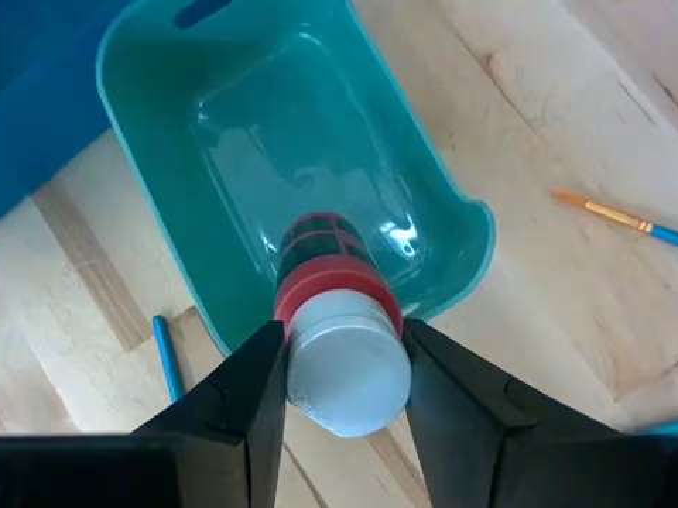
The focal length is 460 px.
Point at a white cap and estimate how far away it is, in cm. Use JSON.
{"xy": [348, 360], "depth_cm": 9.1}
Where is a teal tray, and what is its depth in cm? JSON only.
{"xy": [269, 129], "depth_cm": 22.0}
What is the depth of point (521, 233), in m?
0.202
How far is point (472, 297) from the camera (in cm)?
20.3
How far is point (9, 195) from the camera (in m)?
0.231
